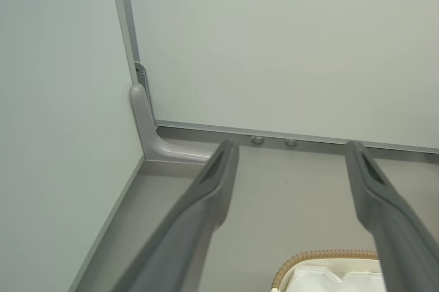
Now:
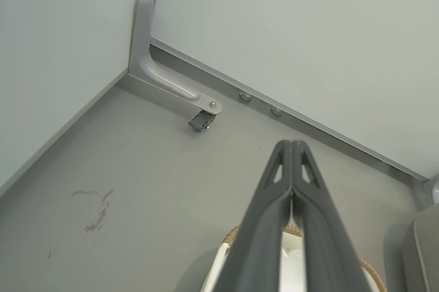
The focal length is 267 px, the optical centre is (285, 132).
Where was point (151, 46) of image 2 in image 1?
[158, 128]
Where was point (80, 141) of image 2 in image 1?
[123, 234]
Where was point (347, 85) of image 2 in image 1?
[344, 94]
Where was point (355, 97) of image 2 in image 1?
[356, 101]
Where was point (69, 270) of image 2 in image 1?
out of view
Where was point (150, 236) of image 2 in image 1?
out of view
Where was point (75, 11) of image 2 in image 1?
[79, 127]
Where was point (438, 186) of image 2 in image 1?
out of view
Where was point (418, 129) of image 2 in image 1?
[432, 108]
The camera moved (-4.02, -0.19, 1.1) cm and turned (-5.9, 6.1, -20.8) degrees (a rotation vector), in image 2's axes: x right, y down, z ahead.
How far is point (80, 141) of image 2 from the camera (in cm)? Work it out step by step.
Same point in image 1: (123, 234)
Lens distortion: too large to triangulate
Depth by eye ≈ 49.4 cm
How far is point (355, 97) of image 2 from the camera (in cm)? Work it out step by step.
Same point in image 1: (356, 101)
Lens distortion: small
With the camera's turn undone = (356, 101) rotated by (5.9, -6.1, 20.8) degrees = (339, 96)
Disparity in x = 339 - 355 = -16 px
Pixels from centre = 339 - 285 = 54 px
Depth = (focal length * move right - pixels from centre * move ahead) / disparity = (267 * (-4.02) - 54 * 1.1) / (-16) = (-1073.34 - 59.4) / (-16) = -1132.74 / (-16) = 70.8 cm
